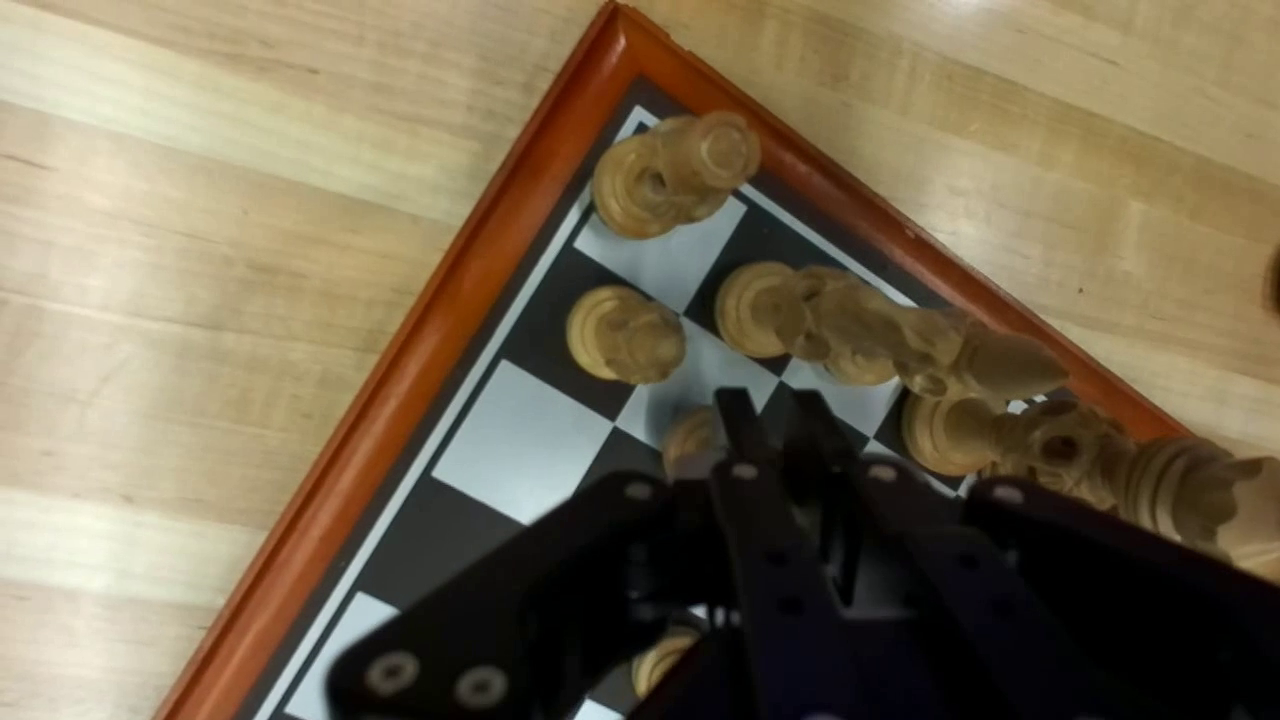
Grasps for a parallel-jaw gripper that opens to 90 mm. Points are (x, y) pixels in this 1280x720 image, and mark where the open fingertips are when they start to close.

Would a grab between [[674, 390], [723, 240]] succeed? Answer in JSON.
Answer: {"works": false, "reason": "slips"}

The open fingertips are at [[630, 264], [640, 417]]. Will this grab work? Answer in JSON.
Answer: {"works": true}

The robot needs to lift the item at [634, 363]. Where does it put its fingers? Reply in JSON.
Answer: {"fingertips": [[606, 418], [648, 263]]}

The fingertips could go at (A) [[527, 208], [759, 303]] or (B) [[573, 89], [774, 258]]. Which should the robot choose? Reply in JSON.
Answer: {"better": "B", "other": "slips"}

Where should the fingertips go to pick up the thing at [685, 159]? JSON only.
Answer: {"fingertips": [[557, 123], [788, 219]]}

